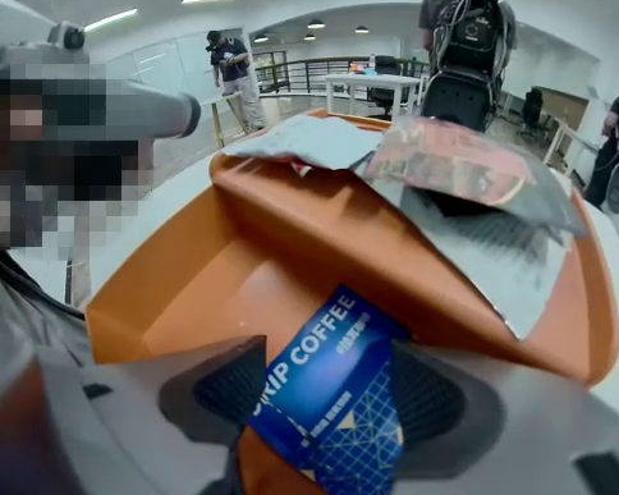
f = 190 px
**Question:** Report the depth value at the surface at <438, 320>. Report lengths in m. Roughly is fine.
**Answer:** 0.06 m

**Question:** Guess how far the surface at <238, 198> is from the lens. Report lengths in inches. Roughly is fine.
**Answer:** 5 in

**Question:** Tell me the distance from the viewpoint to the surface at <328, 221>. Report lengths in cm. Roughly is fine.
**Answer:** 8 cm

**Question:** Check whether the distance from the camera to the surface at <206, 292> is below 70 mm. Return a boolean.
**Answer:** false

